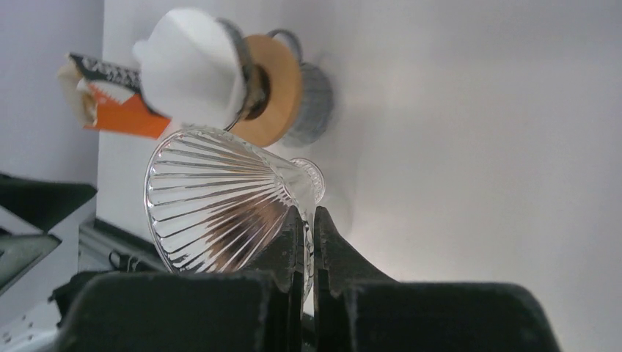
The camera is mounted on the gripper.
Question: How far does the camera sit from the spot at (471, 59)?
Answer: ~31.9 centimetres

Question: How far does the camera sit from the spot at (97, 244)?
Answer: ~73.9 centimetres

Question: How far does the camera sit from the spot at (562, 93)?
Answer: ~28.1 centimetres

